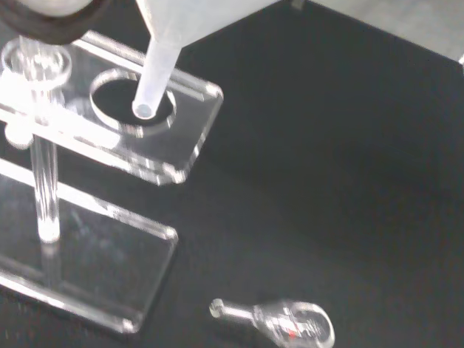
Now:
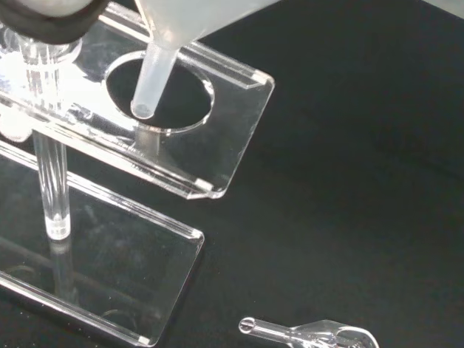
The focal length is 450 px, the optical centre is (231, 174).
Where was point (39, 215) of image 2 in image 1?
[32, 220]
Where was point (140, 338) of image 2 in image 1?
[125, 324]
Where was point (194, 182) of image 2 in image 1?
[162, 167]
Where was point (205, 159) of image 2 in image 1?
[170, 152]
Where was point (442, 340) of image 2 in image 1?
[390, 318]
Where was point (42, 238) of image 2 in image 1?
[34, 240]
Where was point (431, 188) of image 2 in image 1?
[378, 189]
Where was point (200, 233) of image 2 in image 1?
[174, 232]
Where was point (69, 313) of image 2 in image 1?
[60, 306]
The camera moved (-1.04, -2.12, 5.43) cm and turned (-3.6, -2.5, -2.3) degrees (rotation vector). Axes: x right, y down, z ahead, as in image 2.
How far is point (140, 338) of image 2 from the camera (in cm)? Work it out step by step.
Match in image 1: (125, 324)
Lens distortion: small
With the camera's turn undone = (125, 324) rotated by (3.6, 2.5, 2.3) degrees = (142, 288)
Disparity in y = 288 − 338 = -50 px
Pixels from centre = 288 − 174 = 114 px
Depth = (focal length × move down − pixels from centre × move ahead) / disparity = (450 × (-2.12) − 114 × 5.43) / (-50) = (-954 − 619.02) / (-50) = -1573.02 / (-50) = 31.5 cm
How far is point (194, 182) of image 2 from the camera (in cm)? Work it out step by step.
Match in image 1: (162, 167)
Lens distortion: small
With the camera's turn undone = (162, 167) rotated by (3.6, 2.5, 2.3) degrees = (183, 136)
Disparity in y = 136 − 182 = -46 px
Pixels from centre = 136 − 174 = -38 px
Depth = (focal length × move down − pixels from centre × move ahead) / disparity = (450 × (-2.12) − (-38) × 5.43) / (-46) = (-954 − (-206.34)) / (-46) = -747.66 / (-46) = 16.3 cm
